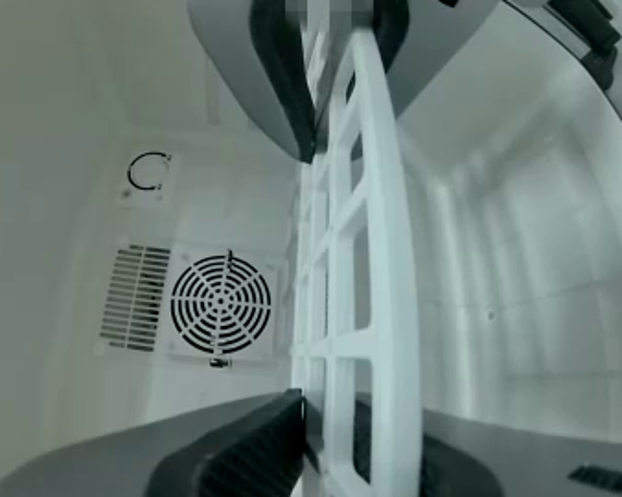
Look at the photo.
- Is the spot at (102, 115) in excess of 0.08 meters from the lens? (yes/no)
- Yes
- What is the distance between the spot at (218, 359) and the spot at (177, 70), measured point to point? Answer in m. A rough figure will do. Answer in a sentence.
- I'd say 0.25 meters.
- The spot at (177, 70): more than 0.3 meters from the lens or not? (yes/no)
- No
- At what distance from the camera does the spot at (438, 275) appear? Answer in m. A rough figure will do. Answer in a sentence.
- The camera is 0.27 meters from the spot at (438, 275).
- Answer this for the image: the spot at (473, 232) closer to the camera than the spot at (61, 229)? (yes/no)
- No
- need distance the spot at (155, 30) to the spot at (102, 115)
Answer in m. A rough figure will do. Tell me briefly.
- Around 0.09 meters, point to point.
